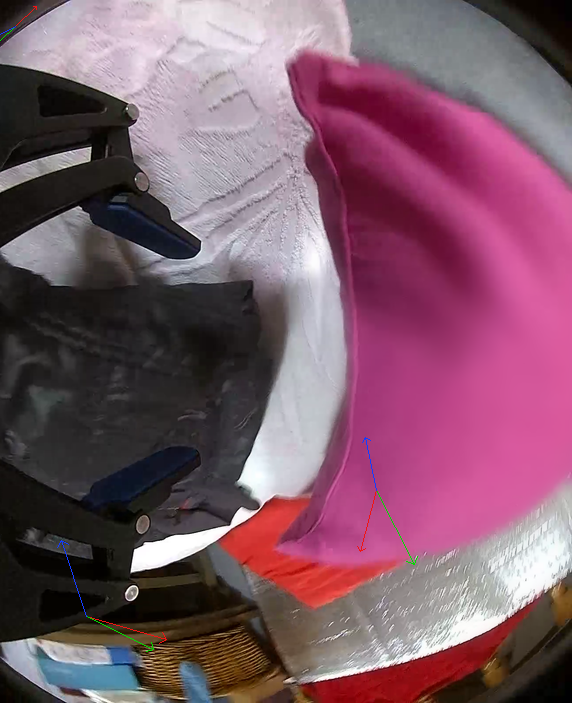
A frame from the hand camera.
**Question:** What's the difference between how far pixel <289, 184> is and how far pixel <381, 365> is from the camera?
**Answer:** 7.5 centimetres.

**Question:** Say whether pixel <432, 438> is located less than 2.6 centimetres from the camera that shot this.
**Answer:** No.

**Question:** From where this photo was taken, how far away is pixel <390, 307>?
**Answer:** 6.5 centimetres.

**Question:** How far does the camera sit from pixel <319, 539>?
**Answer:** 14.3 centimetres.

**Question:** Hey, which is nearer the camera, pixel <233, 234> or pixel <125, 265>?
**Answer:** Pixel <125, 265>.

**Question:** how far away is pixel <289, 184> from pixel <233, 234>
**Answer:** 4.9 centimetres.

